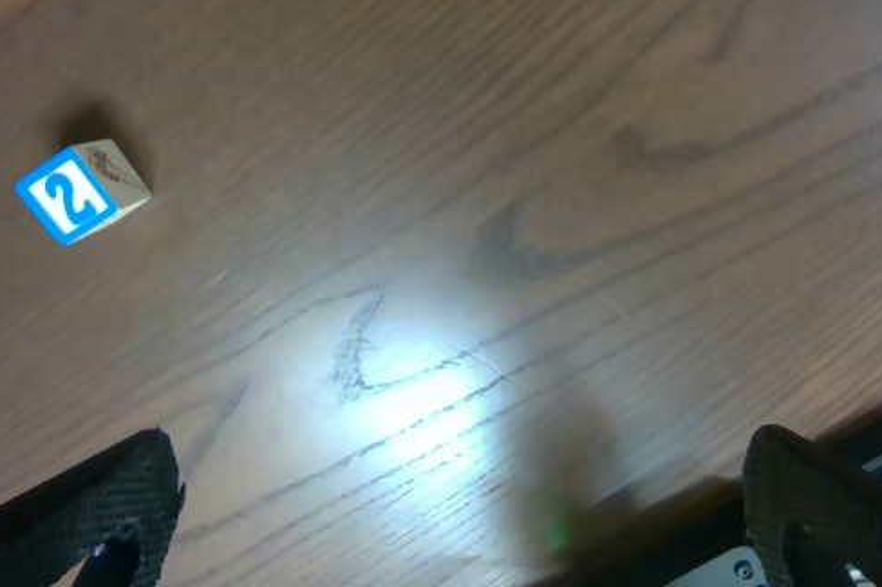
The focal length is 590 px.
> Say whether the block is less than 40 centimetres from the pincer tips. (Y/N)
Y
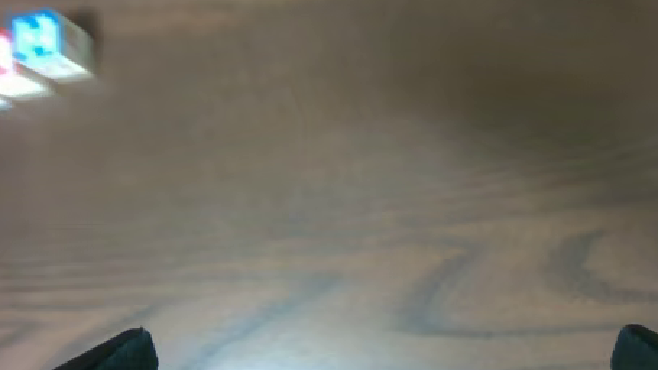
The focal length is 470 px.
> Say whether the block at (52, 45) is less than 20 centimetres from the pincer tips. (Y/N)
N
